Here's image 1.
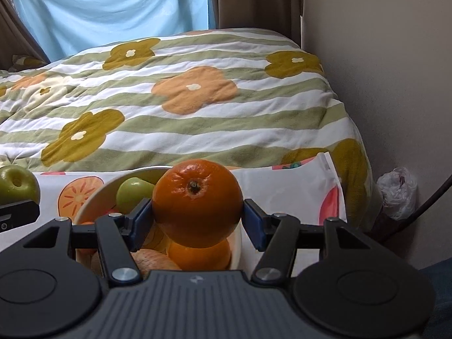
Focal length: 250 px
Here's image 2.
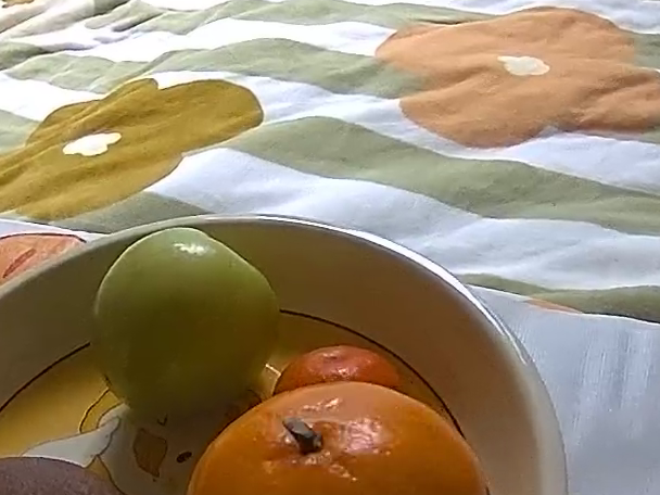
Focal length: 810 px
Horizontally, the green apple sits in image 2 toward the left.
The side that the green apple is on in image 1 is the left.
